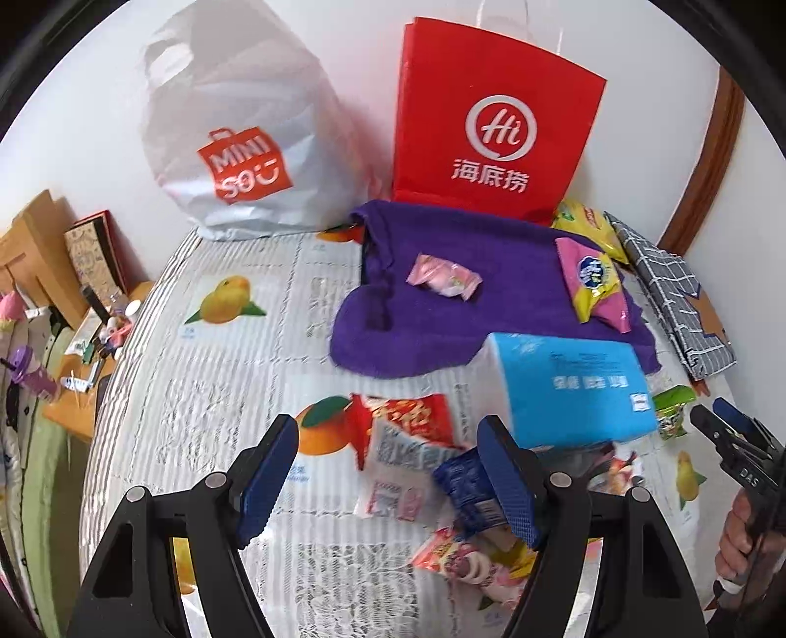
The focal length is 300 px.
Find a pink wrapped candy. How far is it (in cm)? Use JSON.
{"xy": [445, 275], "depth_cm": 27.0}
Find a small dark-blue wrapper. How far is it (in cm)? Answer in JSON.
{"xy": [462, 484], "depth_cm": 15.7}
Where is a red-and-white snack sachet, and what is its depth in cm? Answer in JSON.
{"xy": [403, 442], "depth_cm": 17.7}
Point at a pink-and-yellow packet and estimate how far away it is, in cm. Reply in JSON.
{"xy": [592, 282], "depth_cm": 27.4}
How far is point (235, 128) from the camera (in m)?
0.20
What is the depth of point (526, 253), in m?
0.36
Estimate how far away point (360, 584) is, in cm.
14.4
